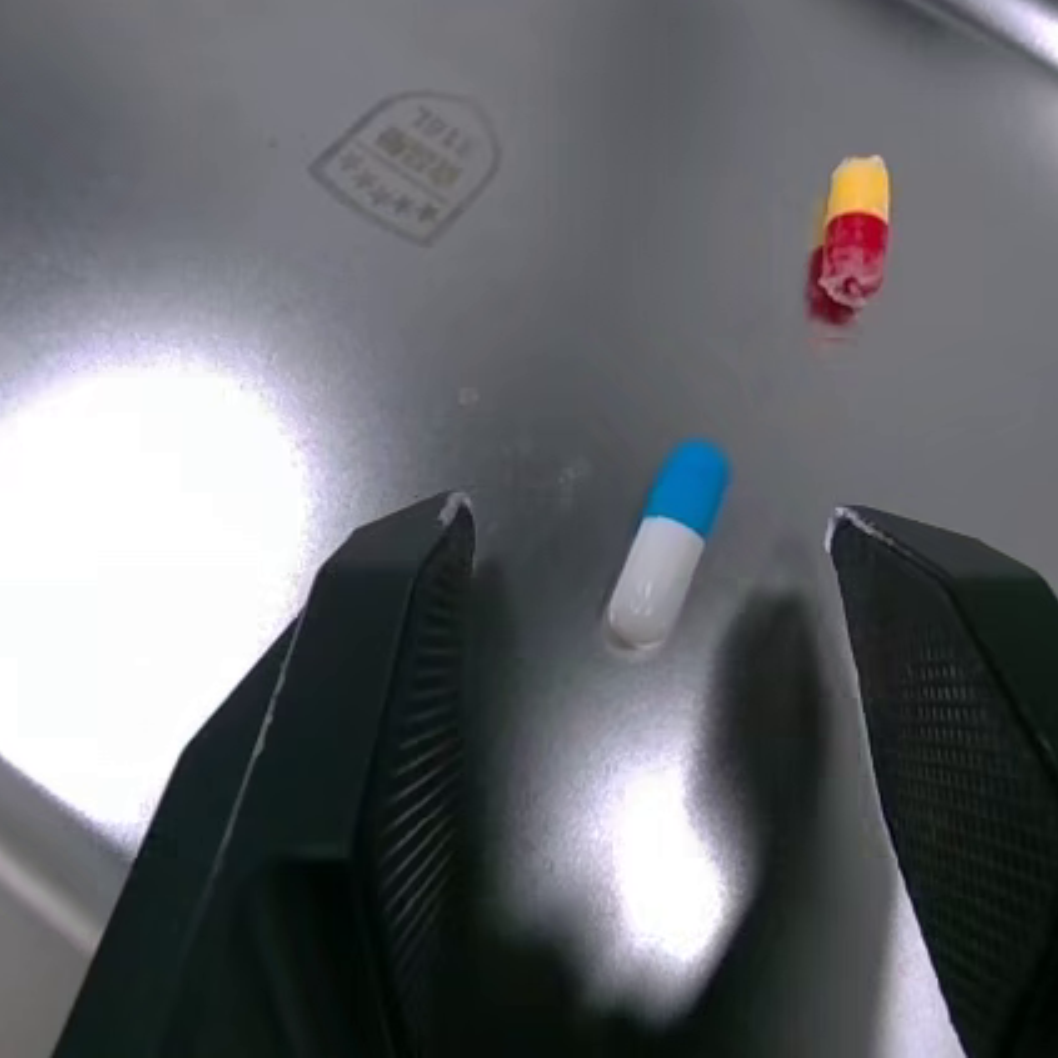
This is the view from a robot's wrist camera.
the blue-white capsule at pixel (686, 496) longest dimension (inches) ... 1
